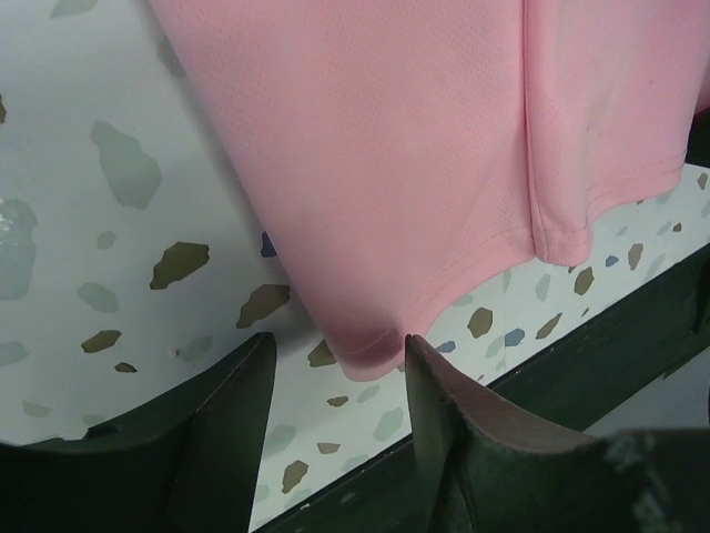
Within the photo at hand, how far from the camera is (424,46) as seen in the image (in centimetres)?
11.6

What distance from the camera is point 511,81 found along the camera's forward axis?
0.434ft

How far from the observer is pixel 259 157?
0.361 feet

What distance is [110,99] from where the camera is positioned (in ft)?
0.32

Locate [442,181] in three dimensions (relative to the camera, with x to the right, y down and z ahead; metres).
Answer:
(0.026, -0.028, 0.139)

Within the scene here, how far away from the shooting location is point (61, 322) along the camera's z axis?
0.379 feet

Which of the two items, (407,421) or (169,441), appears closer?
(169,441)

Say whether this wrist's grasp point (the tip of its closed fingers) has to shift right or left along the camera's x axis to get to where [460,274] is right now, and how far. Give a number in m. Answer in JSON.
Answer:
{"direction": "right", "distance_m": 0.046}

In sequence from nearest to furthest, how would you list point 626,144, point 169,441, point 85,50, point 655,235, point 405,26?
1. point 169,441
2. point 85,50
3. point 405,26
4. point 626,144
5. point 655,235

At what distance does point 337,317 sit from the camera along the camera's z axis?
143 mm

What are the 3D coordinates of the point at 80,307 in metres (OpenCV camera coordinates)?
(-0.076, 0.010, 0.116)

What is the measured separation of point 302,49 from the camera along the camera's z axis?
3.99 inches

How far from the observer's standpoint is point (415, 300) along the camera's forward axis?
15.7cm

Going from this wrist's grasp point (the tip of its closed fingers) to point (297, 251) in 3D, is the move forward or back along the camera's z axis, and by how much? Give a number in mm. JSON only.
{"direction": "back", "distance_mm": 21}

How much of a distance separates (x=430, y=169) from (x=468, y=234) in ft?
0.11

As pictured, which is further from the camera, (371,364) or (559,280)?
(559,280)

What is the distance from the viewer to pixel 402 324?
0.16m

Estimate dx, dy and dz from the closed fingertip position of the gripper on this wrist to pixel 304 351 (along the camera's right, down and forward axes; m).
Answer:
(-0.013, 0.006, 0.013)

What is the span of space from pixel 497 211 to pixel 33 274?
144 mm

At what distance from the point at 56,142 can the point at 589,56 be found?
0.16 metres

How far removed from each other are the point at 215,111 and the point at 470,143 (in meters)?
0.08

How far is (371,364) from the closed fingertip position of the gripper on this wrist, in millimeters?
18

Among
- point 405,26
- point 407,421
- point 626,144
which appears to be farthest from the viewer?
point 407,421

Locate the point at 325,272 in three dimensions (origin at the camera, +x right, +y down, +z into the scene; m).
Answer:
(-0.011, 0.001, 0.133)

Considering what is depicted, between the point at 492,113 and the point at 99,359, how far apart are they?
0.14m

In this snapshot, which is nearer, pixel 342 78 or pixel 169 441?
pixel 169 441

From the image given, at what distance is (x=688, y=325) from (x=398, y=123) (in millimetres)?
320
